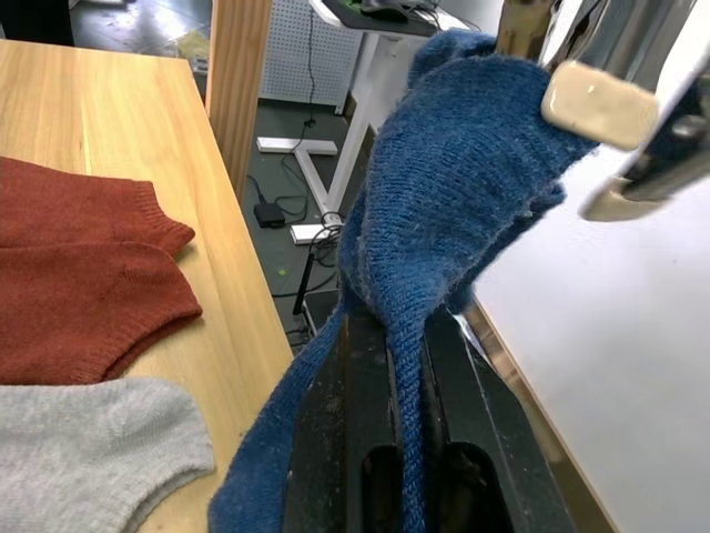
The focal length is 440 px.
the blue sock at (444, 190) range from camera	3.2 inches
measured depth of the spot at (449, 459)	2.4 inches
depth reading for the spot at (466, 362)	2.9 inches
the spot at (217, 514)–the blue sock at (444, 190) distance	3.5 inches
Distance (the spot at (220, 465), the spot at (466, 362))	7.3 inches
